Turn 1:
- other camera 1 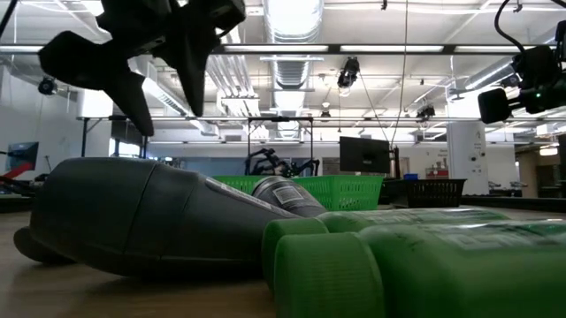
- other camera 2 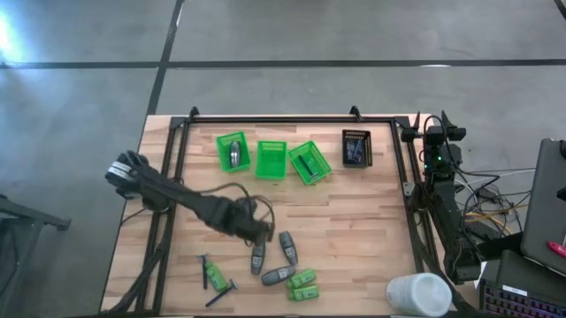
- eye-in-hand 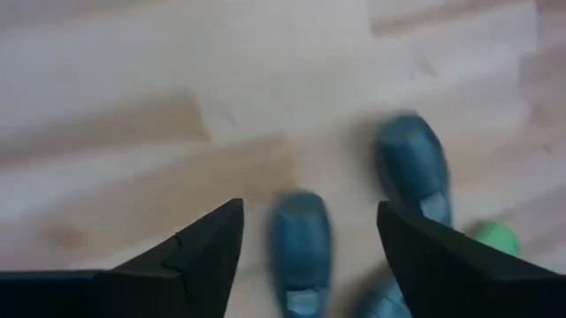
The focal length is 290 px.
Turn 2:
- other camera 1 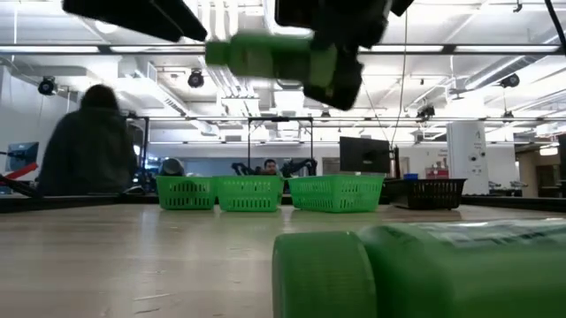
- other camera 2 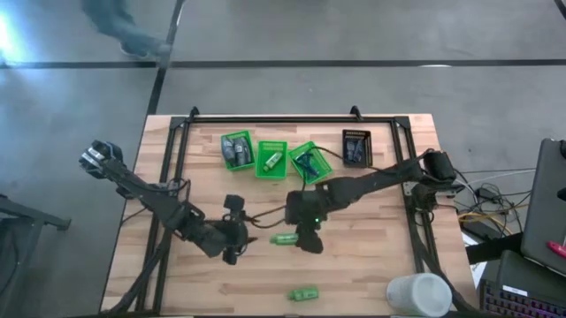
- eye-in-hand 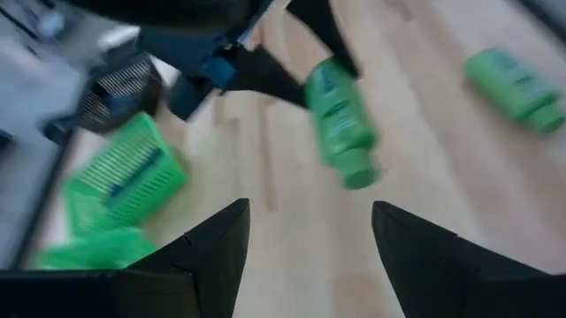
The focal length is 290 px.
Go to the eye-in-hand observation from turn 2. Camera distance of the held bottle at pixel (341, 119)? Looks like 17 cm.
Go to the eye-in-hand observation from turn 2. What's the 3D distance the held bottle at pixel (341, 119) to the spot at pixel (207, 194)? ~24 cm
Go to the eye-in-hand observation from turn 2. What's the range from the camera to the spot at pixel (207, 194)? Depth: 36 cm.
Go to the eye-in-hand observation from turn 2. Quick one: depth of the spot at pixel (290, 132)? About 36 cm from the camera.
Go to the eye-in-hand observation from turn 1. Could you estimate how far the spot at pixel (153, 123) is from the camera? Maybe 18 cm.
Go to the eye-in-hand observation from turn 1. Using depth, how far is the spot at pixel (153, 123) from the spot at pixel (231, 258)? Approximately 12 cm.
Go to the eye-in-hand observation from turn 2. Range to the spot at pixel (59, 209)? About 46 cm.
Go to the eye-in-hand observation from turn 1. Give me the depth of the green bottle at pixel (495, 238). 25 cm, roughly.
